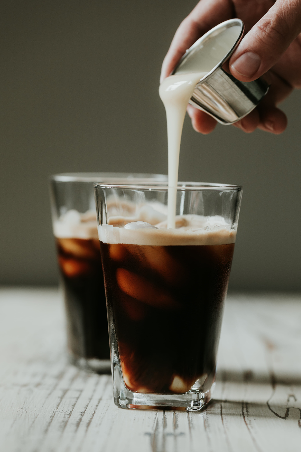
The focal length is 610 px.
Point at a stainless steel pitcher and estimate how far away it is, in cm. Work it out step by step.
Pixel: (220, 78)
Edge pixels: (205, 34), (236, 120)
Span in the image = √((236 − 205)² + (120 − 34)²) = 91 px
True span ≈ 5.5 cm
Depth = focal length × true span / span in the image = 610 × 5.5 / 91 = 36.9 cm
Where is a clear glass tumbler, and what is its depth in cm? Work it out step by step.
Pixel: (166, 289)
Edge pixels: (162, 408), (166, 184)
Span in the image = √((166 − 162)² + (408 − 184)²) = 224 px
True span ≈ 11.9 cm
Depth = focal length × true span / span in the image = 610 × 11.9 / 224 = 32.4 cm
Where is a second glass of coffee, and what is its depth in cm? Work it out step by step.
Pixel: (84, 263)
Edge pixels: (81, 174), (86, 368)
Span in the image = √((86 − 81)² + (368 − 174)²) = 194 px
True span ≈ 12.4 cm
Depth = focal length × true span / span in the image = 610 × 12.4 / 194 = 39.0 cm
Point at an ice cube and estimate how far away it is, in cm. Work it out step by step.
Pixel: (139, 225)
Edge pixels: (125, 225), (157, 228)
Span in the image = √((157 − 125)² + (228 − 225)²) = 32 px
True span ≈ 1.7 cm
Depth = focal length × true span / span in the image = 610 × 1.7 / 32 = 32.4 cm
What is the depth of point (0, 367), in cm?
38.2
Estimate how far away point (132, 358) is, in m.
0.327
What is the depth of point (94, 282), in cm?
39.1
